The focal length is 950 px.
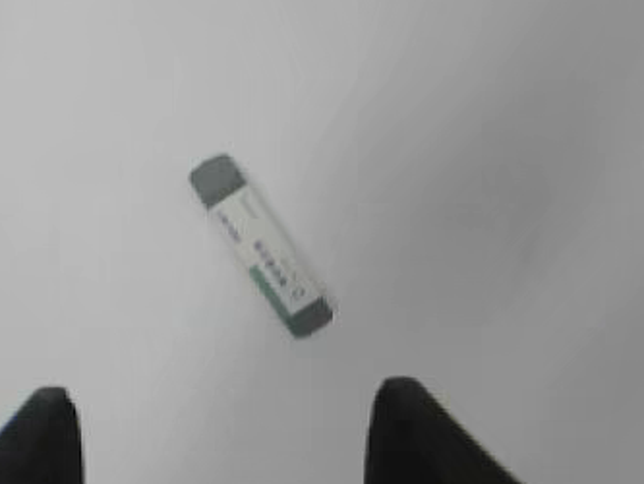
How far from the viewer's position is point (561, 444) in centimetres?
33.3

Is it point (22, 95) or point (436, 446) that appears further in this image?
point (22, 95)

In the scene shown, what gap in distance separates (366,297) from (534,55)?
0.306 ft

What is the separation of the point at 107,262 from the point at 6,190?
1.54 inches

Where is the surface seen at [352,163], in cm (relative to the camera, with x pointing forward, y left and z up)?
(30.8, -1.0, 2.5)

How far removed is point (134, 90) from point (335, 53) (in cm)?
6.4

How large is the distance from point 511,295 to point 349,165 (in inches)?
2.75

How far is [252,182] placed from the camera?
30.6 centimetres

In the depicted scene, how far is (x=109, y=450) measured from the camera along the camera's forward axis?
0.31 m

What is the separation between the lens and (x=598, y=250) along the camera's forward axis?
32.3cm

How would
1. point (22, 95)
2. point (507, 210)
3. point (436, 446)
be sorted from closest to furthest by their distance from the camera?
1. point (436, 446)
2. point (22, 95)
3. point (507, 210)

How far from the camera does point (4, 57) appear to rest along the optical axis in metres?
0.29

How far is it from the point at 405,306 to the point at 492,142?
6.0 cm

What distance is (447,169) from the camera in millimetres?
312

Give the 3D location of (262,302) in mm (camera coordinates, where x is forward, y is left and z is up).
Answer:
(312, 20, -20)

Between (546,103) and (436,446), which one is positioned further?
(546,103)

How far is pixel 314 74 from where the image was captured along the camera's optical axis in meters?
0.30

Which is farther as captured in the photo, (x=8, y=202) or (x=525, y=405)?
(x=525, y=405)

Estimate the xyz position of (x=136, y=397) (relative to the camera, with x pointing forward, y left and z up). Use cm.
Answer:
(31.3, 6.2, -5.2)

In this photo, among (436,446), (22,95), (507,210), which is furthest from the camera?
(507,210)

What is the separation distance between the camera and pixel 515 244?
0.32 meters

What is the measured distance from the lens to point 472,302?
1.053ft

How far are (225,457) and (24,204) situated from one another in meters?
0.11
